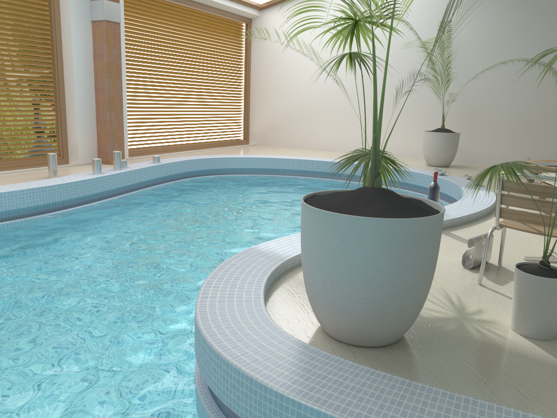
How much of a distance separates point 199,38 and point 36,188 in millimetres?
6264

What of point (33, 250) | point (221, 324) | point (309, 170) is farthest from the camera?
point (309, 170)

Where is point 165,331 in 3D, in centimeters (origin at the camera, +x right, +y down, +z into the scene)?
(-67, 72, 285)

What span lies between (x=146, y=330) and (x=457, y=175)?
6508 millimetres

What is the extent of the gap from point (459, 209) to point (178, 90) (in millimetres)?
6894

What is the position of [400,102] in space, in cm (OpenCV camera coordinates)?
(259, -227, 1026)

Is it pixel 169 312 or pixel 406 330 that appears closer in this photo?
pixel 406 330

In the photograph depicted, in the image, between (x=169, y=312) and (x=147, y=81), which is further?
(x=147, y=81)

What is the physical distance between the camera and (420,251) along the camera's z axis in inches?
80.0

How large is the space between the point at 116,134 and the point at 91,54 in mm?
1275

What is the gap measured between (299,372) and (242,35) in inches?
437

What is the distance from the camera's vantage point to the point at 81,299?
3.25 metres

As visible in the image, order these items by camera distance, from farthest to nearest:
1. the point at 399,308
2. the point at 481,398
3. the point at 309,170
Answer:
1. the point at 309,170
2. the point at 399,308
3. the point at 481,398

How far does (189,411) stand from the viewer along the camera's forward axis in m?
2.13

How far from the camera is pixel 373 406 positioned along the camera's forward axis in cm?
166

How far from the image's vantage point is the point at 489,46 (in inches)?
365

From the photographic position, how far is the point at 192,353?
2.62 meters

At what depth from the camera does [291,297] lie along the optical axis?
9.03 ft

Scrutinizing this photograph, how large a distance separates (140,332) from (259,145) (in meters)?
9.59

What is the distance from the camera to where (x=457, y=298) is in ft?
9.30

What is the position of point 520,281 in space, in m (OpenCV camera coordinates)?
(1.19, 0.36, 2.37)

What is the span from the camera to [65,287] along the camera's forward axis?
344 centimetres

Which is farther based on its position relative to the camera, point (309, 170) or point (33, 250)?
point (309, 170)
